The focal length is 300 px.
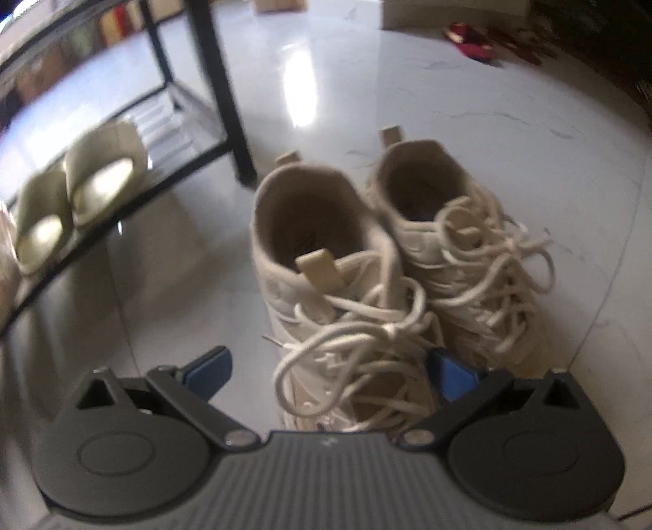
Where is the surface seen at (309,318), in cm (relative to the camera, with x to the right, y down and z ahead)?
(-0.8, 1.8, 13.6)

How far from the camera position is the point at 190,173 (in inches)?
11.35

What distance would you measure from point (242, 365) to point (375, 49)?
69.8cm

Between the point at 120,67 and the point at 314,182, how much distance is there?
135.7cm

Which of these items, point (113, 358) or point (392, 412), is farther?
point (113, 358)

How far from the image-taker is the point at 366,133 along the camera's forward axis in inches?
14.05

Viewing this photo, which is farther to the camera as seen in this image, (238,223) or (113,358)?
(238,223)

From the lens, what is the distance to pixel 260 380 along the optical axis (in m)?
0.21

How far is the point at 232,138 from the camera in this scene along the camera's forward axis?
27.6cm

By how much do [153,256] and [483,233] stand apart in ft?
0.96

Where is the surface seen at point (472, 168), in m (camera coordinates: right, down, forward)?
(0.180, -0.135, 0.322)

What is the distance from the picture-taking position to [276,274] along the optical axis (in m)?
0.15

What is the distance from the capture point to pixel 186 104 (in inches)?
13.87

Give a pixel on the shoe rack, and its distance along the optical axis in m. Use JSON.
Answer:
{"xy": [220, 90], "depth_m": 0.224}

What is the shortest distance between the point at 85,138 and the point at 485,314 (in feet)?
1.33

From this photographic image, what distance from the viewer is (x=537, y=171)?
324 mm

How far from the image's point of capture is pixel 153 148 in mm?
367

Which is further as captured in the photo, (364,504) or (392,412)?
(392,412)
